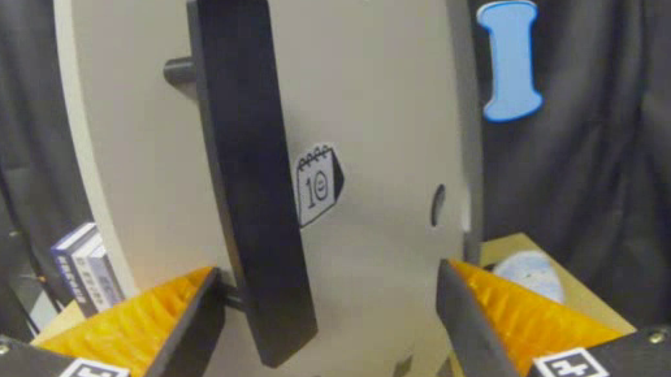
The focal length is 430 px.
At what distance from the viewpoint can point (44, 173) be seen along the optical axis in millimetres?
852

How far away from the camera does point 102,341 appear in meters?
0.10

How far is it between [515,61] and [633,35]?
0.42 meters

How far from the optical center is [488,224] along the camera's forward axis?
1121 mm

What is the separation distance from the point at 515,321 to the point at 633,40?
122.5 centimetres

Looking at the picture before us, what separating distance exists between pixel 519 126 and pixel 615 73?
0.36m

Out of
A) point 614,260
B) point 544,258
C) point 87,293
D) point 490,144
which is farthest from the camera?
point 614,260

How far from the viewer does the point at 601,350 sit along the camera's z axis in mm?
84

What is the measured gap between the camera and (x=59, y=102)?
0.81 meters

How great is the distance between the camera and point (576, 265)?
4.058 feet

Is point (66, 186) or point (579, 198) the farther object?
point (579, 198)

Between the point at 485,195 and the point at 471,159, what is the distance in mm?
699

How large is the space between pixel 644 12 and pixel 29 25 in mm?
1626

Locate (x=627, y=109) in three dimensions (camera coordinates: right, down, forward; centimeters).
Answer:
(84.1, -21.1, 100.1)

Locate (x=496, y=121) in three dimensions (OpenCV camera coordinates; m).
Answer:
(0.396, -0.176, 0.984)

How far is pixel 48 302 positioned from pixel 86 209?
1.310 ft

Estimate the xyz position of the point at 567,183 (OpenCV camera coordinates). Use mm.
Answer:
(653, 14, 1087)

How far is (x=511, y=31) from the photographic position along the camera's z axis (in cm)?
89.5

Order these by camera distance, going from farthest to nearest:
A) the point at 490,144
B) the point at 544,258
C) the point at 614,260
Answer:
1. the point at 614,260
2. the point at 490,144
3. the point at 544,258

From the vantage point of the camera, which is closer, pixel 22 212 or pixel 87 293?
pixel 87 293

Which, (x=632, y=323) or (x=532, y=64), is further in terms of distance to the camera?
(x=632, y=323)

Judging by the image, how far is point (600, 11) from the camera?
87.4cm

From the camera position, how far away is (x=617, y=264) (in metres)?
1.21
